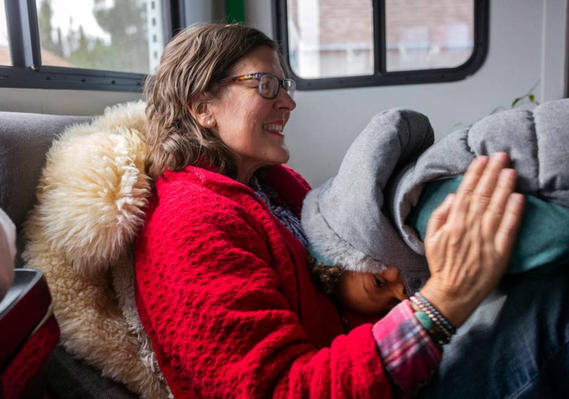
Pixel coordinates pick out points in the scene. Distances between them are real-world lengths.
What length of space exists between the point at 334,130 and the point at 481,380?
2.31 meters

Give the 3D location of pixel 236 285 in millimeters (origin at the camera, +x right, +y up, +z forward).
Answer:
(-88, -156, 847)

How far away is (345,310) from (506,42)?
2300 mm

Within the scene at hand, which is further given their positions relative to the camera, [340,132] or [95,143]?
[340,132]

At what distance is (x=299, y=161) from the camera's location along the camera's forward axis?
3023mm

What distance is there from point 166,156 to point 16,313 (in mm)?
647

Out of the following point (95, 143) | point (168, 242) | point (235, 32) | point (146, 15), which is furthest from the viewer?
point (146, 15)

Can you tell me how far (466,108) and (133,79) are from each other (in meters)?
1.93

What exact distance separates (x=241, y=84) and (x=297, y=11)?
2.18 metres

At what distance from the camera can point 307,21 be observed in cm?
716

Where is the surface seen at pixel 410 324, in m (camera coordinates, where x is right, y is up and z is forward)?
(0.21, -0.20, 0.77)

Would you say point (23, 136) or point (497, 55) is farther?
point (497, 55)

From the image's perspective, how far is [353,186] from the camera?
94cm

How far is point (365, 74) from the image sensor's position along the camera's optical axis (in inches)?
114

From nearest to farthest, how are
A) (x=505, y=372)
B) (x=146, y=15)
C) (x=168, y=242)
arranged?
(x=505, y=372)
(x=168, y=242)
(x=146, y=15)

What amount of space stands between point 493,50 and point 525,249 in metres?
2.42

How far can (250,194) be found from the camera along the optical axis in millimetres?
1114

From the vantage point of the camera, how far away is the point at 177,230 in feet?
3.03

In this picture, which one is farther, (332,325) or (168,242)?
(332,325)

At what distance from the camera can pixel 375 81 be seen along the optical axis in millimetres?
2887

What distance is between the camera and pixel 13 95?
4.62ft

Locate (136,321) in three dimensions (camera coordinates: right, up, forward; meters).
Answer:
(-0.33, -0.27, 1.05)

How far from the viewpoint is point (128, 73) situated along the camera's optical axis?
2.15 meters
